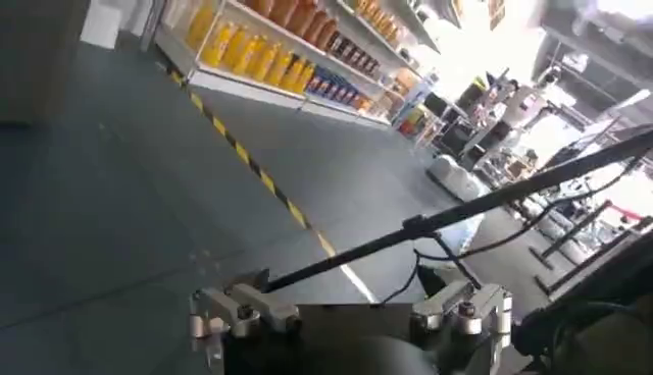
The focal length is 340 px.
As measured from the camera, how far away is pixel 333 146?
2434 mm

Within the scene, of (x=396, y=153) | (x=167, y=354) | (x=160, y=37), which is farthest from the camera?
(x=396, y=153)

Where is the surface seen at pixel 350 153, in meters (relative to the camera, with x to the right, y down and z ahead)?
(0.150, -0.308, 2.559)

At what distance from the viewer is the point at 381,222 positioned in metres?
1.828

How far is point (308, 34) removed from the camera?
201.7cm

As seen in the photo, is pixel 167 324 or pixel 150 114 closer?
pixel 167 324

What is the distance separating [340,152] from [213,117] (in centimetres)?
106.2

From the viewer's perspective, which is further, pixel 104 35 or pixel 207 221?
pixel 104 35

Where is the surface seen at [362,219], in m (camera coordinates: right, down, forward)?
(0.160, 0.127, 1.691)

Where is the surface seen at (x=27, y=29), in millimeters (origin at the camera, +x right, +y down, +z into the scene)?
(-598, -325, 661)

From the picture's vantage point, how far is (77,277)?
0.617 meters

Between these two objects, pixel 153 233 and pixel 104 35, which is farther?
pixel 104 35

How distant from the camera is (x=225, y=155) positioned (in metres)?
1.348

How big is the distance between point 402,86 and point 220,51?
8.055 feet

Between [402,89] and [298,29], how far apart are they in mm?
2101

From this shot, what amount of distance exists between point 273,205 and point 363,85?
219.0 cm

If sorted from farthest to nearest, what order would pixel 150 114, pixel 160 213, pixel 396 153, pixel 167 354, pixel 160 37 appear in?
1. pixel 396 153
2. pixel 160 37
3. pixel 150 114
4. pixel 160 213
5. pixel 167 354

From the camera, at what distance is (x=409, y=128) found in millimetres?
4424

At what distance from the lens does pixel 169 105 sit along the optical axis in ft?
4.545

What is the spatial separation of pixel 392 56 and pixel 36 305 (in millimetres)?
3084

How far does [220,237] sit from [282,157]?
0.802 m

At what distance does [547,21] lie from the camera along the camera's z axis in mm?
5594

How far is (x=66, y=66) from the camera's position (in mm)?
783
